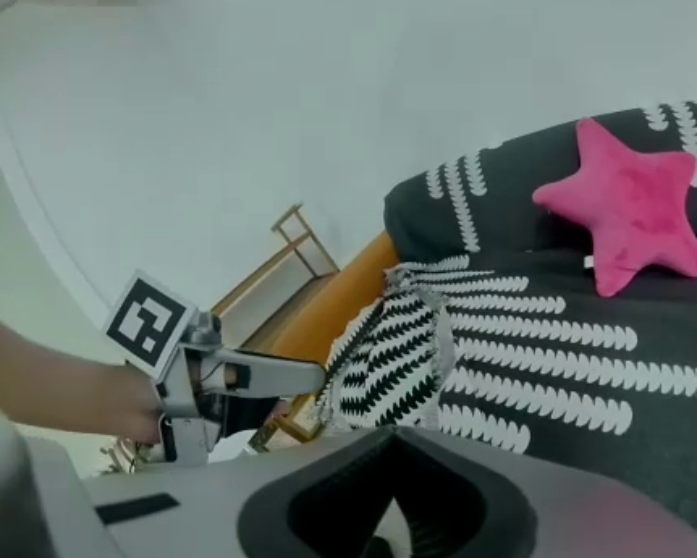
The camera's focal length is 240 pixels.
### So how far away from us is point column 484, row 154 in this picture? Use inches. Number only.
22.2

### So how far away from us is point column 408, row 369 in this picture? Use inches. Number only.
17.9

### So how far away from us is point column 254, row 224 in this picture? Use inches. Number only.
49.6

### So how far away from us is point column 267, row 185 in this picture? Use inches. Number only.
51.3

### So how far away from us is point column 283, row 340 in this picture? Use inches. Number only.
24.7

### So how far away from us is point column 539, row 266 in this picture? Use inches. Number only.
18.6

